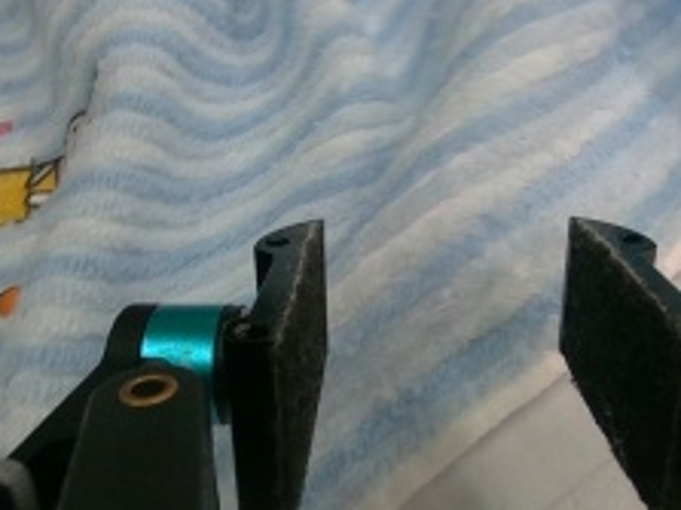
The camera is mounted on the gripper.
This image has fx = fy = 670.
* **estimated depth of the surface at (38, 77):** 0.202 m
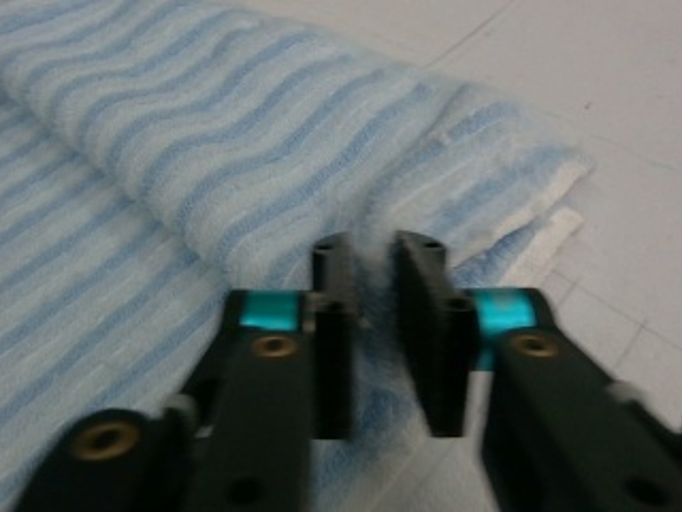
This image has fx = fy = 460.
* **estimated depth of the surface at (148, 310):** 0.137 m
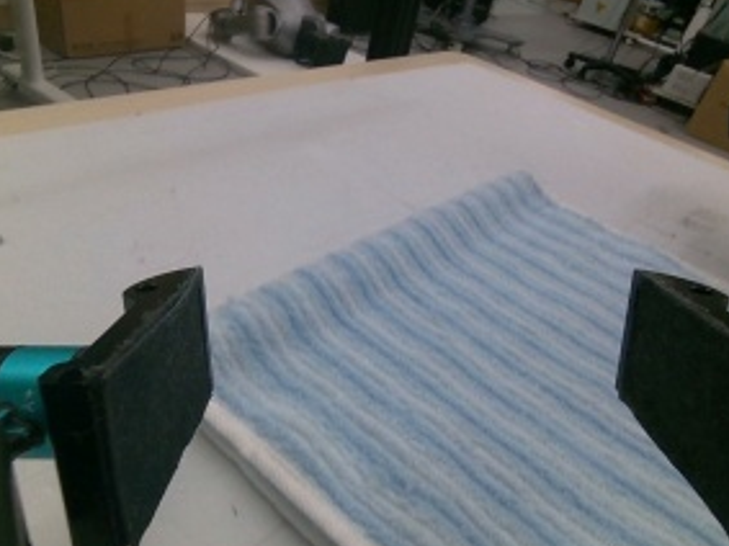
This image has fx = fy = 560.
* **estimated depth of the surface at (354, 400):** 0.200 m
